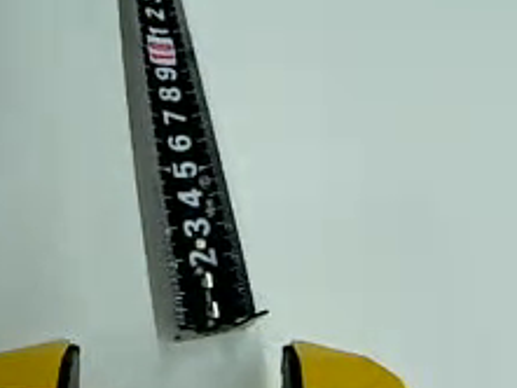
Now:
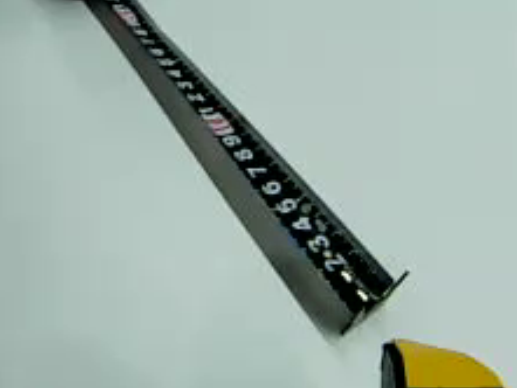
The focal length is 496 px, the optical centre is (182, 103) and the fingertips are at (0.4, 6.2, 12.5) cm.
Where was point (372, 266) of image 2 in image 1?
[240, 281]
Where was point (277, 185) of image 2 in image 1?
[187, 142]
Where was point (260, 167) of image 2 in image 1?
[181, 114]
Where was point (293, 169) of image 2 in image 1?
[213, 129]
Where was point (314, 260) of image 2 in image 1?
[177, 246]
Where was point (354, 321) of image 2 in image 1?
[186, 335]
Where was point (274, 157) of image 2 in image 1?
[201, 108]
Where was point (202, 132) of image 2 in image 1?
[138, 54]
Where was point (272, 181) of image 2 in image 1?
[185, 135]
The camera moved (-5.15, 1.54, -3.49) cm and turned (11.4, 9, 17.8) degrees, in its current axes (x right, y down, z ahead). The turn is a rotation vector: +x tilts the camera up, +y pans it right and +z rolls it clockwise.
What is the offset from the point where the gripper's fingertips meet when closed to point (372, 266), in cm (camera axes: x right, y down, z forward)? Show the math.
In image 1: (240, 281)
Lens distortion: too large to triangulate
Estimated depth ~ 16.1 cm
Right of the camera ~ 6.8 cm
Down from the camera ~ 5.8 cm
From the fingertips = (right, down, depth) - fingertips = (6.8, 5.8, 16.1) - (0.4, 6.2, 12.5) = (6.4, -0.4, 3.6) cm
Between the fingers? no
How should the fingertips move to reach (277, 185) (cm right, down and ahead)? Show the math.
In image 1: (187, 142)
Lens distortion: small
Without the rotation = (187, 142) rotated by (-11.4, -9, -17.8) degrees = (136, 252)
Disparity in x = 136 - 277 = -141 px
Pixels from centre = 136 - 182 = -46 px
Depth = (focal length * move right - pixels from centre * move ahead) / disparity = (496 * (-5.15) - (-46) * (-3.49)) / (-141) = (-2554.4 - 160.54) / (-141) = -2714.94 / (-141) = 19.3 cm
Right of the camera = (x - centre x) * depth / focal length = (277 - 182) * 19.3 / 496 = 3.7 cm
Down from the camera = (y - centre y) * depth / focal length = (185 - 103) * 19.3 / 496 = 3.2 cm
From the fingertips = (right, down, depth) - fingertips = (3.7, 3.2, 19.3) - (0.4, 6.2, 12.5) = (3.3, -3.0, 6.8) cm
Between the fingers? no
